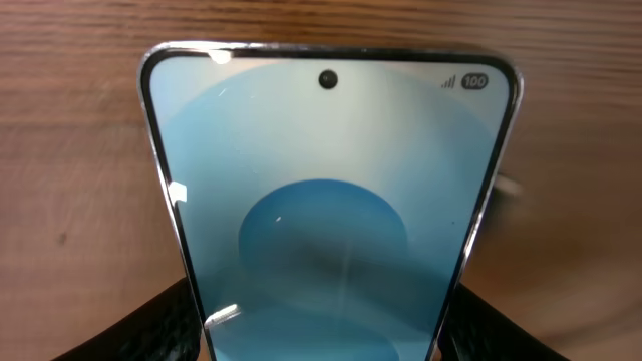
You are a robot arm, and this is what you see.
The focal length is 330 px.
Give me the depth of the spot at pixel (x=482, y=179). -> About 2.6 inches
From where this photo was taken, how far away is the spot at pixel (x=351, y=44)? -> About 4.1 inches
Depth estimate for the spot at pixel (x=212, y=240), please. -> About 2.9 inches
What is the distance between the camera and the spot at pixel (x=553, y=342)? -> About 9.2 inches
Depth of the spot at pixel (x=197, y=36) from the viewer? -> About 3.8 inches
